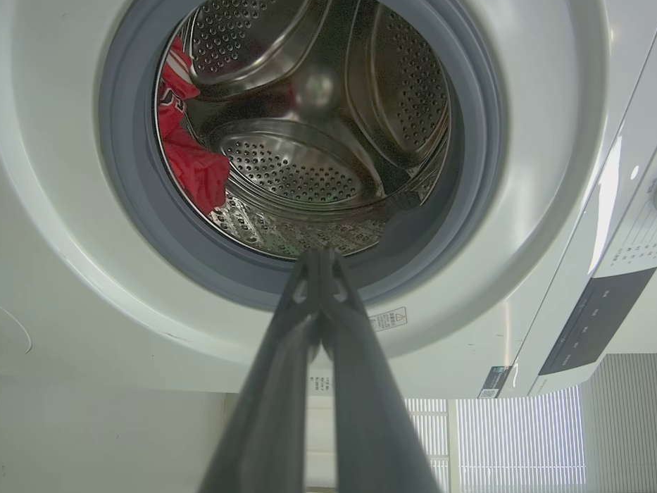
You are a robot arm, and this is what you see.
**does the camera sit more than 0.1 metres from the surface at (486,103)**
yes

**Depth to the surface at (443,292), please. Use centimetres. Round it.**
around 38 centimetres

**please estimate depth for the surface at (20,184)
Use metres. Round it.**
around 0.30 metres

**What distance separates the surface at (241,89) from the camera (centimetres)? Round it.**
around 62 centimetres

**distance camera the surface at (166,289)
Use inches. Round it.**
around 15 inches

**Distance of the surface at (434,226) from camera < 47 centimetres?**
yes

